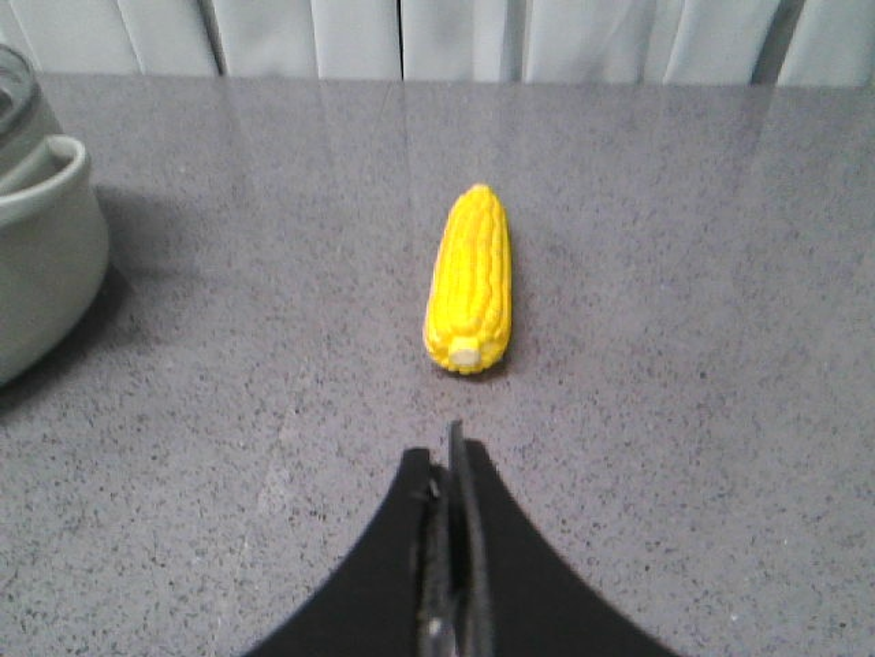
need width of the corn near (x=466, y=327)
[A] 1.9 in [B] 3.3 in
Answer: [A]
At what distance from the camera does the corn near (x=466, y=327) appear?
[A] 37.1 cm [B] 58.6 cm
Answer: [A]
